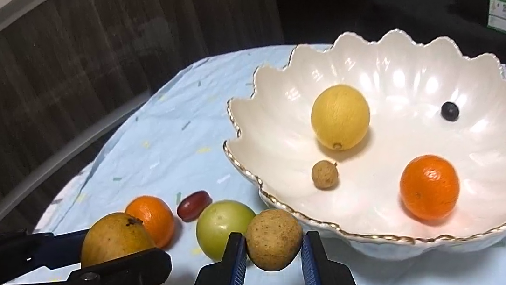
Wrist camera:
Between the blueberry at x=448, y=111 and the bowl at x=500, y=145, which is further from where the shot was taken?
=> the blueberry
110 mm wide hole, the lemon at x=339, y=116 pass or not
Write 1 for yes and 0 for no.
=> 1
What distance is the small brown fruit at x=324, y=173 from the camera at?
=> 222 mm
